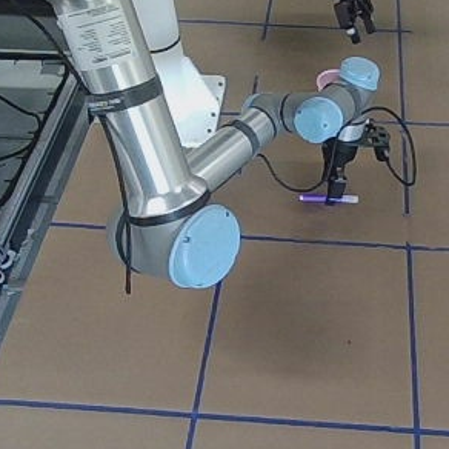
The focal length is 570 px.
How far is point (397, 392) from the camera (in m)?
1.050
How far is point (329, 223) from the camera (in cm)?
127.6
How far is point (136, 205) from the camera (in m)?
0.740
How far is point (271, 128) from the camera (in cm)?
105.7
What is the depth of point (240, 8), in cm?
177.3
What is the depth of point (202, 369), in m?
1.078
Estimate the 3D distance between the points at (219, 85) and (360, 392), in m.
0.925
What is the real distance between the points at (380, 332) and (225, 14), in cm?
116.0
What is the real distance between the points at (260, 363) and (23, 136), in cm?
193.0
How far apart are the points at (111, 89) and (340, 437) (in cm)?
67.9
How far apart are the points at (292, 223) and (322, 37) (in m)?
0.716
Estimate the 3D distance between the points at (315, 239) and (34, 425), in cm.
65.7
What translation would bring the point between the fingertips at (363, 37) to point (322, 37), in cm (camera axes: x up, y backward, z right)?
10.0, -26.0, -9.5
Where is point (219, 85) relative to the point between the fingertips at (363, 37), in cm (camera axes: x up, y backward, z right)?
-8.9, -10.4, -37.9
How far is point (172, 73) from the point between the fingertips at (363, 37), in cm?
48.3
